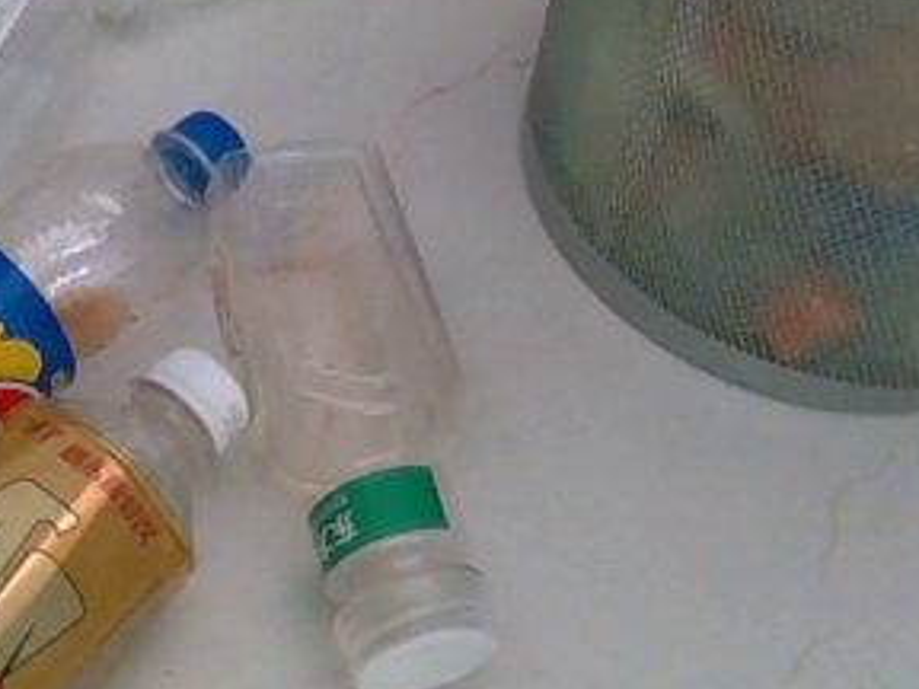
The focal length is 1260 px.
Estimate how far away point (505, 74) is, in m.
0.511
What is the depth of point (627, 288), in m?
0.425
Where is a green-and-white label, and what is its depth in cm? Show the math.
Location: (384, 505)
Endpoints: (314, 535), (437, 490)
Size in pixels = √((437 − 314)² + (535 − 490)²) = 131 px
Real size ≈ 3.5 cm
Depth = focal length × real size / size in pixels = 1260 × 3.5 / 131 = 33.7 cm
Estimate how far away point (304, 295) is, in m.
0.364
